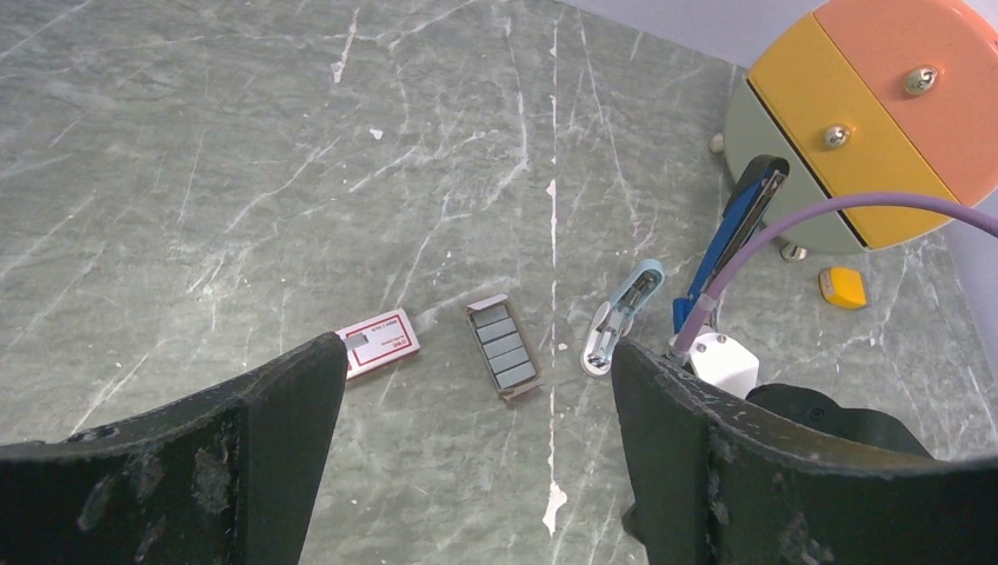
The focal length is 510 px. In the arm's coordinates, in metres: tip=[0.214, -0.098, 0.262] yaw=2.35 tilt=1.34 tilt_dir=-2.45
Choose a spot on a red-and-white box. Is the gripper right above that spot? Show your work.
Red-and-white box: at (379, 340)
Going straight down, the gripper lands at: (370, 449)
Gap right in the picture ≈ -0.003 m
Gap up in the picture ≈ 0.076 m
Picture right, in the arm's axes = (cos(yaw), sin(yaw)) = (cos(2.35), sin(2.35)) = (-0.703, 0.711)
Picture up, in the arm's axes = (-sin(yaw), cos(yaw)) = (-0.711, -0.703)
Move = gap right × picture right + gap up × picture up = -0.003 × (-0.703, 0.711) + 0.076 × (-0.711, -0.703) = (-0.052, -0.056) m
Target = tip + move = (0.214, -0.098) + (-0.052, -0.056) = (0.162, -0.154) m
Distance to move = √((-0.052)² + (-0.056)²) = 0.076 m
Lined up (within 0.02 m)? 0.076 ≥ 0.02, so no
